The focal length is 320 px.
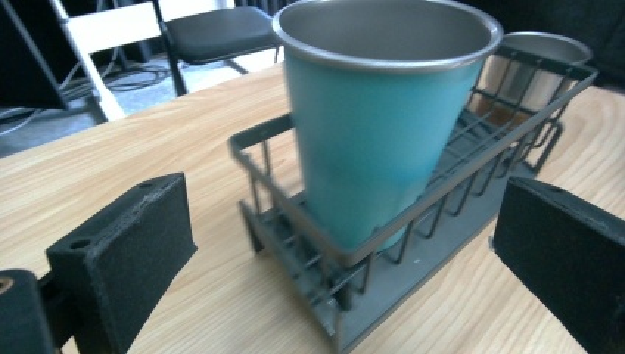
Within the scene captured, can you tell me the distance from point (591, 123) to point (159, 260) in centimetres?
44.6

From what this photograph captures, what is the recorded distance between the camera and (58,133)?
1.443 m

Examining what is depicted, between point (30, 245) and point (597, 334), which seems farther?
point (30, 245)

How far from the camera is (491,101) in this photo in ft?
0.930

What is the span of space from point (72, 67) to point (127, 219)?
6.548 ft

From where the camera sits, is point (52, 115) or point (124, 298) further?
point (52, 115)

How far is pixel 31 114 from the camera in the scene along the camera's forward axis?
1.554 meters

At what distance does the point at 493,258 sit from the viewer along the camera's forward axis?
0.227m

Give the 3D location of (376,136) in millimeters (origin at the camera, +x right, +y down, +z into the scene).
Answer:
(23, -15, 115)

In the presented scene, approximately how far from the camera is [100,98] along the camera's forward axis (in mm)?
1559

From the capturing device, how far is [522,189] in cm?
8.0

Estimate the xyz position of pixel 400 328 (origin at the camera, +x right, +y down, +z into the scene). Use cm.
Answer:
(5.3, 9.2, 19.4)

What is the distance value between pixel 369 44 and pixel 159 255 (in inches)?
5.46

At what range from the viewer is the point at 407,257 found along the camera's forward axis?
8.25 inches

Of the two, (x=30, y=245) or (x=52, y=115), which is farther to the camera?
(x=52, y=115)

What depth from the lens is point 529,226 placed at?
0.255 ft

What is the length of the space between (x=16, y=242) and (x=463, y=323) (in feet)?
1.085
